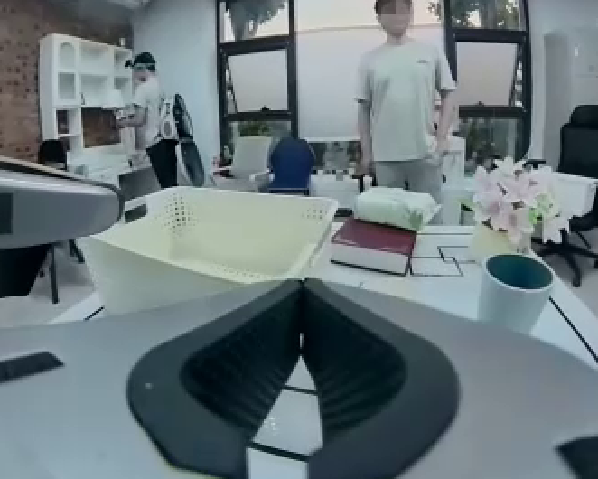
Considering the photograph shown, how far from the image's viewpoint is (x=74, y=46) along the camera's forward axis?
1651mm

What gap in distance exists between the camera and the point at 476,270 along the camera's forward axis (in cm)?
47.4

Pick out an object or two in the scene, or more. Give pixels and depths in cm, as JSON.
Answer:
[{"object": "basket", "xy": [206, 239], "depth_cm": 56.9}, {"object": "teal cup", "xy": [515, 290], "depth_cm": 23.7}]

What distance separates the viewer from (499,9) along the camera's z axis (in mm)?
1715

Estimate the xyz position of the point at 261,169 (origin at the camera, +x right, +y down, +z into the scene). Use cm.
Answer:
(-37.0, -66.0, 255.4)

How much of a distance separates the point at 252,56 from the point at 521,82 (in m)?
3.051

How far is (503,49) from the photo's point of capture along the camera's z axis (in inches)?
76.24

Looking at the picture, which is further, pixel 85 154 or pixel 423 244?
pixel 85 154

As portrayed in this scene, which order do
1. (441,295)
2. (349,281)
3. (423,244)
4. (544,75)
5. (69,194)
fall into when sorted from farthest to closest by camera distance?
(544,75) → (423,244) → (349,281) → (441,295) → (69,194)

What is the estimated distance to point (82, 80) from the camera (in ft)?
6.381

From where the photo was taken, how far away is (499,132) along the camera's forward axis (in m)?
2.408

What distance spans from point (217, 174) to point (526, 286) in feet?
9.250

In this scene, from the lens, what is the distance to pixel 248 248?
1.782 feet

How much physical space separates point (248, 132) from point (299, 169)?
935 mm

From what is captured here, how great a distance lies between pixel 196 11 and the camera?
2205 millimetres

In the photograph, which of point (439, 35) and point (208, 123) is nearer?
point (439, 35)

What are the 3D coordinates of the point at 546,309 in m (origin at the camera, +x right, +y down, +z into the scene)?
(0.372, 0.137, 0.350)

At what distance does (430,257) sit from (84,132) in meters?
3.121
